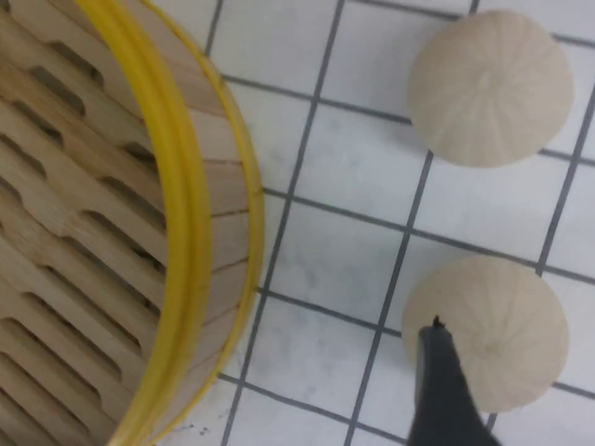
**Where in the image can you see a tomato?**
Not in the image.

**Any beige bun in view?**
Yes.

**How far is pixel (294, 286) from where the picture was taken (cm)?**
22.5

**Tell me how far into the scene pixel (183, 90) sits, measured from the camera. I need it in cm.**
18.3

